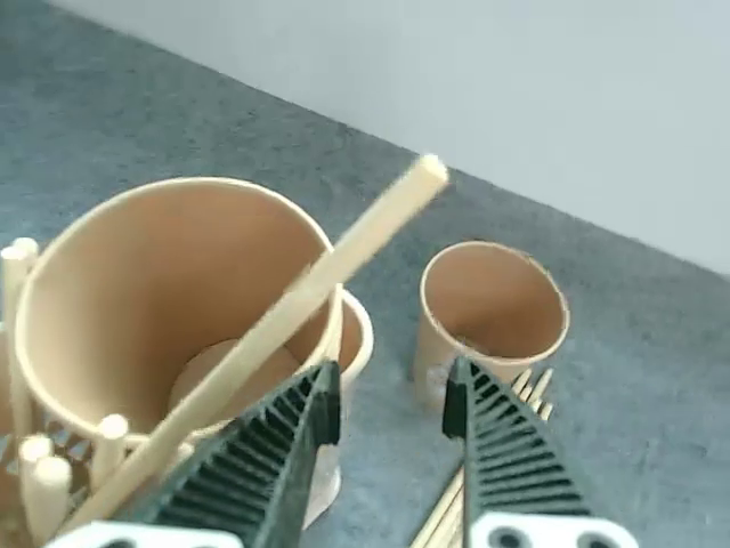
Prompt: Compare the point at (646, 459) with the point at (413, 115): which one is closer to the camera?
Response: The point at (646, 459)

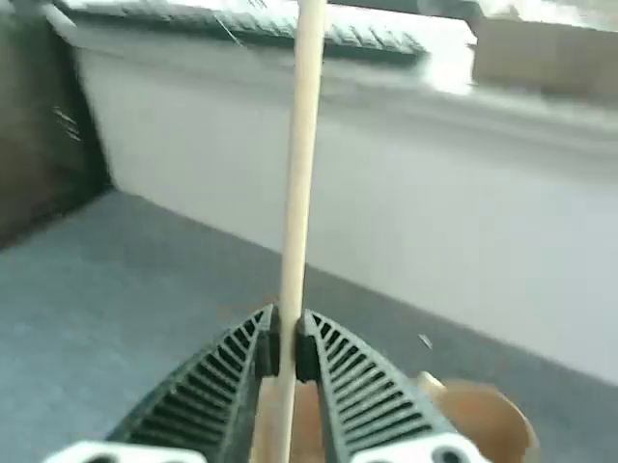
Prompt: Compare the point at (197, 427) with the point at (575, 184): which one is closer to the camera?
Response: The point at (197, 427)

